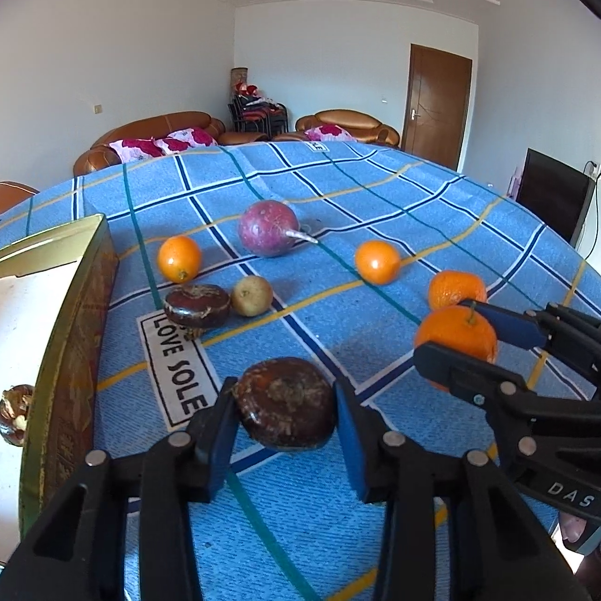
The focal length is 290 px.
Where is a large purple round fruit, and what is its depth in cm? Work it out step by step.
Pixel: (270, 226)
Endpoints: (239, 237), (297, 219)
Span in the image = sqrt((297 - 239)^2 + (237 - 219)^2) = 61 px
True span: about 5.0 cm
Depth = focal length * true span / span in the image = 290 * 5.0 / 61 = 23.8 cm
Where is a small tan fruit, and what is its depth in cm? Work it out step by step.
Pixel: (251, 295)
Endpoints: (230, 296), (272, 296)
Span in the image = 272 - 230 = 42 px
True span: about 2.7 cm
Depth = focal length * true span / span in the image = 290 * 2.7 / 42 = 18.6 cm
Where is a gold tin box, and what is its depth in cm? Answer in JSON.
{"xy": [59, 426], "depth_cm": 9.0}
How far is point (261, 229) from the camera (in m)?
0.220
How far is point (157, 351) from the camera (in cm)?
16.5
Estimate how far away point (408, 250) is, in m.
0.262
